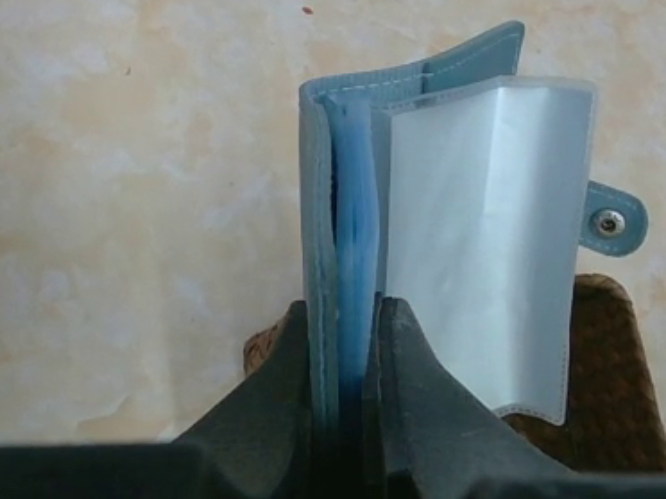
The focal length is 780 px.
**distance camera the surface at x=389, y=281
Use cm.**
16.6

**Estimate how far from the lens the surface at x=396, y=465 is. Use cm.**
7.7

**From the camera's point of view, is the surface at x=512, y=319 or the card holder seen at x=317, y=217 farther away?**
surface at x=512, y=319

